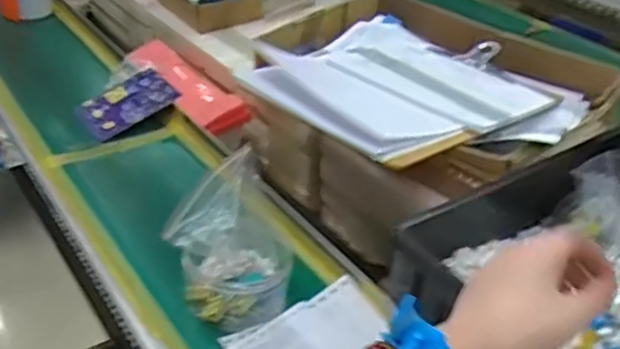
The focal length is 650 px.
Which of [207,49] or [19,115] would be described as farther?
[207,49]

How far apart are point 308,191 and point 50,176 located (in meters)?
0.327

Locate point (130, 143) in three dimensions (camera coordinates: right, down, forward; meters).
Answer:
(-0.226, -0.038, 0.791)

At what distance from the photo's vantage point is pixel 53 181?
0.737 m

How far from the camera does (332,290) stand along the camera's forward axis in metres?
0.606

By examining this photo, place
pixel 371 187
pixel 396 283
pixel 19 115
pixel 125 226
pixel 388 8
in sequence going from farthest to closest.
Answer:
pixel 388 8 > pixel 19 115 > pixel 371 187 > pixel 125 226 > pixel 396 283

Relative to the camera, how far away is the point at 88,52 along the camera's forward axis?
1.114m

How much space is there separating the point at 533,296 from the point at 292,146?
52.6 cm

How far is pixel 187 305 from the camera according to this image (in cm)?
59.0

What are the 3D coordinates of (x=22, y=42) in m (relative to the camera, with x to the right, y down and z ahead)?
(-0.515, -0.235, 1.125)

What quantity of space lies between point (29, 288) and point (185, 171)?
25.1 cm

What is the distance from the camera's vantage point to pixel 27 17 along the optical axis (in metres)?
1.113

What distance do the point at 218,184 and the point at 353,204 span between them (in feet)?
0.898

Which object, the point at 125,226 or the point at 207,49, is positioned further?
the point at 207,49

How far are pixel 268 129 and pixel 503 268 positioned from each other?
0.543m

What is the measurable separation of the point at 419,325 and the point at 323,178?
49.2 centimetres

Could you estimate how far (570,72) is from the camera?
2.602ft

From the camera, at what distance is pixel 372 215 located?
769mm

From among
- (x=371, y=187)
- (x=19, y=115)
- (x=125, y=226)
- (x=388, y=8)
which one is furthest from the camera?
(x=388, y=8)

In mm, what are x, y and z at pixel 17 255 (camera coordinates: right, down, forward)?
(-361, 99, 750)

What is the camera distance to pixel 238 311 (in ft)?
1.890

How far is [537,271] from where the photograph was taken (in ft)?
1.255
